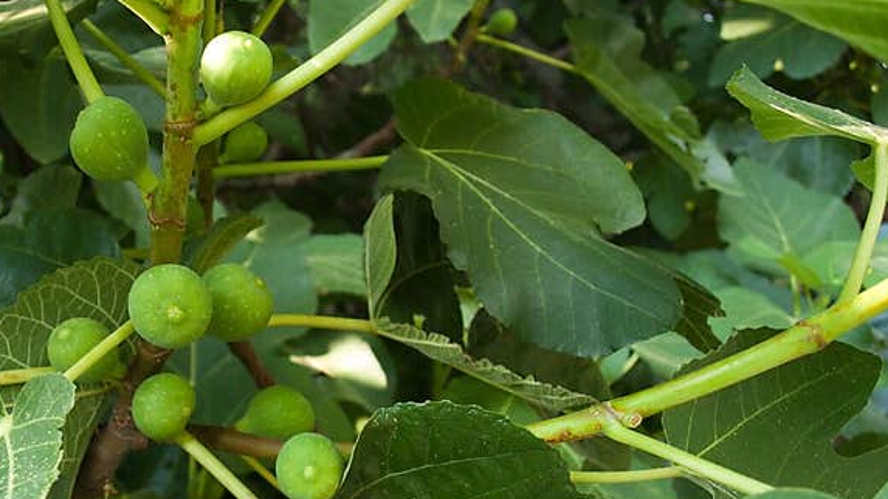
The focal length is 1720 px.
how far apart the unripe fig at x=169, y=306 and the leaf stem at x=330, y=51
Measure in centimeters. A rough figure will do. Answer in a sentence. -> A string stretched from the unripe fig at x=169, y=306 to the leaf stem at x=330, y=51 would measure 8 centimeters.
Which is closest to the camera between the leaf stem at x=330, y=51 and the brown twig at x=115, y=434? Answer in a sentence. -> Between the leaf stem at x=330, y=51 and the brown twig at x=115, y=434, the one closer to the camera is the leaf stem.
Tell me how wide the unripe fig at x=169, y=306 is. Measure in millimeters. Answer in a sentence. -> The span of the unripe fig at x=169, y=306 from edge to edge is 24 millimeters.
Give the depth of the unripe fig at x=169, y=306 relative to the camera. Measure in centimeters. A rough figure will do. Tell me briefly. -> The depth of the unripe fig at x=169, y=306 is 49 centimeters.
